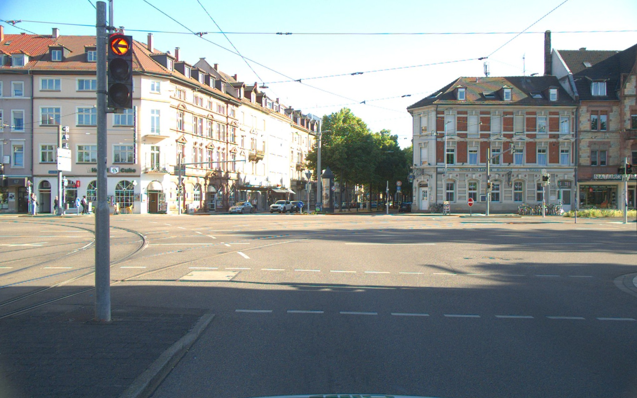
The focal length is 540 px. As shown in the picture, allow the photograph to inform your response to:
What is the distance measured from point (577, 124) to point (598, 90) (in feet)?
14.2

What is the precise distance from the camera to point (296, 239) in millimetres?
17920

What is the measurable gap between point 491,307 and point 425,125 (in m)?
52.8

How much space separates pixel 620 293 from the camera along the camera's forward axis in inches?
349

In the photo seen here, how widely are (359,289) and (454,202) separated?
167ft

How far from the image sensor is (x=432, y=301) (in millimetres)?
7841

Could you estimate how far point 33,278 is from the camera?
930 cm

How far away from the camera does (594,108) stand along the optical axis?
2295 inches

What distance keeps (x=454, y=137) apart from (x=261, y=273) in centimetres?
5050

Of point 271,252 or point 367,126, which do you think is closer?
point 271,252

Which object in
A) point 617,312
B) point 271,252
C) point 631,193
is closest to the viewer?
point 617,312

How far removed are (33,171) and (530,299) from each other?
5948cm

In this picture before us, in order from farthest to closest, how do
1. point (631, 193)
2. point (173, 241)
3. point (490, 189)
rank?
1. point (631, 193)
2. point (490, 189)
3. point (173, 241)

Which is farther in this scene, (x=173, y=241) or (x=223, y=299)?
(x=173, y=241)

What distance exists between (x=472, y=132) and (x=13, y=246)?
50.3 meters

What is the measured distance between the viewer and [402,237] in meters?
19.3

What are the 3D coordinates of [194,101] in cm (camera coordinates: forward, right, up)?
(6499, -1562, 1091)

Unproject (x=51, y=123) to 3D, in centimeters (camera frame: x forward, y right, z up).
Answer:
(5750, -2916, 739)

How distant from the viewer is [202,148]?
66.9 meters

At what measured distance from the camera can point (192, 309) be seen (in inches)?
271

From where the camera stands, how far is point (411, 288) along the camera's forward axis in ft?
29.3

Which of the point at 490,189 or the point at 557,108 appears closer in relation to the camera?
the point at 490,189

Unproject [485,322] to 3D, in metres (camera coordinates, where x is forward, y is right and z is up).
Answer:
(6.70, 2.02, -1.51)
